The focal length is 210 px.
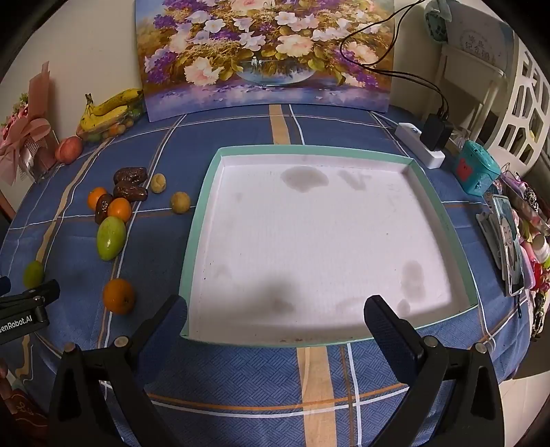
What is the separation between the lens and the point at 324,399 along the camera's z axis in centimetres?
12.8

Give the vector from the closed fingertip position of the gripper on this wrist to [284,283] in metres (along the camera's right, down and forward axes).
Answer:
(0.009, 0.007, 0.057)

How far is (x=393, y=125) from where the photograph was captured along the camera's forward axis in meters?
0.378

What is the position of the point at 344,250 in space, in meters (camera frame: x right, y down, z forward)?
(0.071, 0.015, 0.204)

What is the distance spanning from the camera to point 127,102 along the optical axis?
13.65 inches

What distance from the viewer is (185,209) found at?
0.227 metres

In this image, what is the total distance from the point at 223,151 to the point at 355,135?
237mm

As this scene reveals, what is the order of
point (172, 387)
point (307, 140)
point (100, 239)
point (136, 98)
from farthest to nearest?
point (136, 98) > point (307, 140) > point (100, 239) > point (172, 387)

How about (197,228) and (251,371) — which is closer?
(251,371)

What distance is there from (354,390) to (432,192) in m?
0.256

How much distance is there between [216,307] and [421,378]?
16.5 centimetres

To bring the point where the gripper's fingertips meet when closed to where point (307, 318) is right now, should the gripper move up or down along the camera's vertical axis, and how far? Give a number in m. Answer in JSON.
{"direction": "down", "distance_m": 0.034}

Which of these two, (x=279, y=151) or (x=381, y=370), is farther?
(x=279, y=151)

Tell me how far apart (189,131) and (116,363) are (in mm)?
395

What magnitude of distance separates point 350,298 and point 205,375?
14.4 cm

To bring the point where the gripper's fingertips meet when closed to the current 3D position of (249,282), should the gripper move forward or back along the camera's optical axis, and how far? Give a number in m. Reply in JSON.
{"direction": "forward", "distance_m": 0.058}

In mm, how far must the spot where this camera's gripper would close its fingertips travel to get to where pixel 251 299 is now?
57

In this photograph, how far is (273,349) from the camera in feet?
0.510

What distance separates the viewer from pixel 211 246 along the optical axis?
0.208 metres

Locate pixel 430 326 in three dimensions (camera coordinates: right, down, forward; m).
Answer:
(0.159, 0.092, 0.156)

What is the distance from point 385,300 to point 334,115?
0.374 meters

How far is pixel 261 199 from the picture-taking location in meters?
0.241

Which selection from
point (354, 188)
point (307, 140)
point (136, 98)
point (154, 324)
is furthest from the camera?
point (136, 98)

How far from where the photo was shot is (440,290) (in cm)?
17.5

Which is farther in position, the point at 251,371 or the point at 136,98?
the point at 136,98

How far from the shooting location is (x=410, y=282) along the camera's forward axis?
183 millimetres

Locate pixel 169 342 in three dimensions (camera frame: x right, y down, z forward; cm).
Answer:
(-4.6, 4.7, 7.6)
